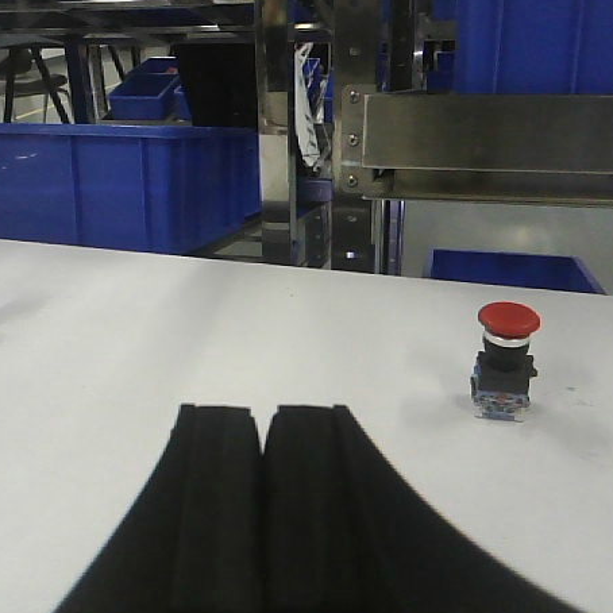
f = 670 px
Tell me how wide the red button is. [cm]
around 3.7cm
